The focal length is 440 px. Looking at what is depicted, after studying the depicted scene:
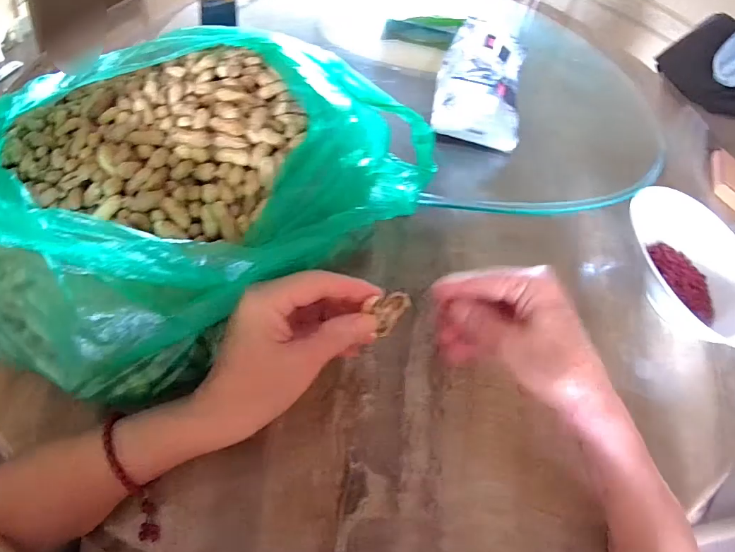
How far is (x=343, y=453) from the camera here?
0.275 meters

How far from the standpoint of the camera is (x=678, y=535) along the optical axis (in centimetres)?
19.7

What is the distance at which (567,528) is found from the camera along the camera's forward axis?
251 mm

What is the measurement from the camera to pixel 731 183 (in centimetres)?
53.1

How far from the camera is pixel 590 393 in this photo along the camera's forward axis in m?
0.216

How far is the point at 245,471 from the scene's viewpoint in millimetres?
262

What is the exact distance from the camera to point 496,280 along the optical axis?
0.882 ft

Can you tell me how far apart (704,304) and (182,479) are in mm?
531

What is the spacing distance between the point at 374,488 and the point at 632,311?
30.2 centimetres

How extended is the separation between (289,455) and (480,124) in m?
0.337

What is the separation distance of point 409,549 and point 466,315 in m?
0.161

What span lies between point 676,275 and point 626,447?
277 mm

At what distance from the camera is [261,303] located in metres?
0.229

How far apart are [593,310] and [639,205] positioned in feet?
0.567

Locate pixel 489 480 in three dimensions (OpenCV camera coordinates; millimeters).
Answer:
(85, 142, 272)

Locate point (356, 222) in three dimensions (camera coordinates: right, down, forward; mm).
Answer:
(-7, -35, 282)

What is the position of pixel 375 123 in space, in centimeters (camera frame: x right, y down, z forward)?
(0.5, -12.1, 33.0)

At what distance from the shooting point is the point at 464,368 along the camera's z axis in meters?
0.322
